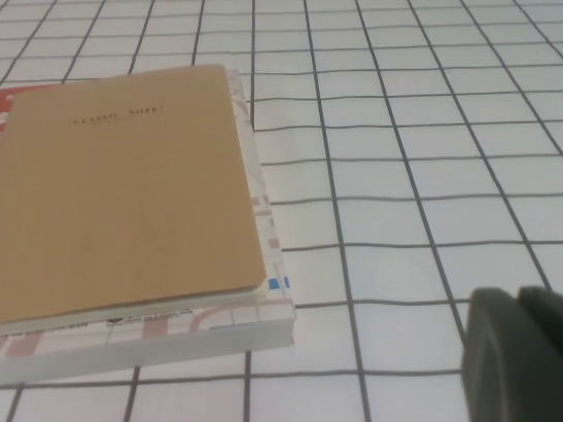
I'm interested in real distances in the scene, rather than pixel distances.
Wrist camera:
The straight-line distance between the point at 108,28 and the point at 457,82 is 305 mm.
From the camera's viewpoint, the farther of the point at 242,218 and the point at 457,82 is the point at 457,82.
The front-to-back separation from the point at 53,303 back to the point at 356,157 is 121 mm.
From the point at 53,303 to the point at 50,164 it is 109 mm.
